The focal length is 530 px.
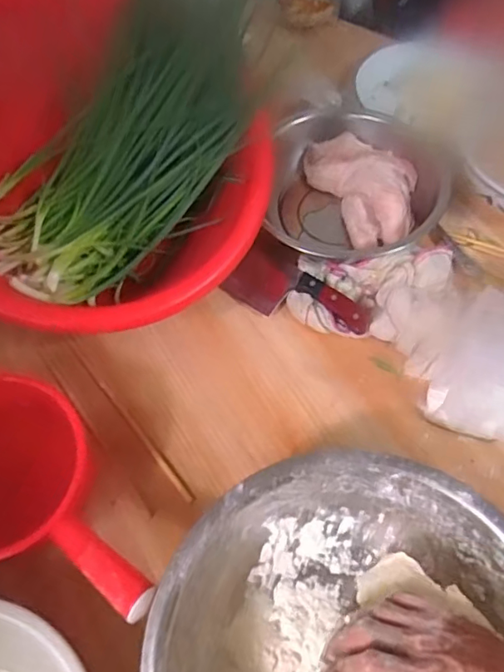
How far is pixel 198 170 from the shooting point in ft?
2.23

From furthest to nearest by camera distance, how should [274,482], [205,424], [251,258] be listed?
1. [251,258]
2. [205,424]
3. [274,482]

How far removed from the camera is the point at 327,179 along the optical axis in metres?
0.81

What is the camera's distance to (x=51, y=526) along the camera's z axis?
497 millimetres

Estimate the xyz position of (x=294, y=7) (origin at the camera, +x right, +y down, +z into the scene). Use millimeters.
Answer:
(80, -616, 1003)

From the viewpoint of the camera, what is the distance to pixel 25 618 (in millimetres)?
485

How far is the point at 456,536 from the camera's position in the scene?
53.5 cm

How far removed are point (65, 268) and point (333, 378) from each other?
366mm

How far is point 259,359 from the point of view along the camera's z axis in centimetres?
68.9

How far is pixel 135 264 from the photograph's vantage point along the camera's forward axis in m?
0.71

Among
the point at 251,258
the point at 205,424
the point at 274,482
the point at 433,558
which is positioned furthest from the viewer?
the point at 251,258

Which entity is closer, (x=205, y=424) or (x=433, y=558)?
(x=433, y=558)

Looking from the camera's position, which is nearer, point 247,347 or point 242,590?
point 242,590

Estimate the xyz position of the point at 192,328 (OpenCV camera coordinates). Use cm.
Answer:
(-7.8, -0.9, 70.0)

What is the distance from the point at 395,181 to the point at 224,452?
1.470 feet

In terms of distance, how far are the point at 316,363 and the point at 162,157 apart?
1.112 feet

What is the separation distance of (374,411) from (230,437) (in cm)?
18.0

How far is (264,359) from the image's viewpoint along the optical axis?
0.69 metres

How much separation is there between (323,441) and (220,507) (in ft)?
0.63

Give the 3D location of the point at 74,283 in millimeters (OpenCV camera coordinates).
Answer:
(-222, -66, 669)

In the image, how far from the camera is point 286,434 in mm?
646

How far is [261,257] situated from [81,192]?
0.855 ft

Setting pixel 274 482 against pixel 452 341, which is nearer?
pixel 274 482
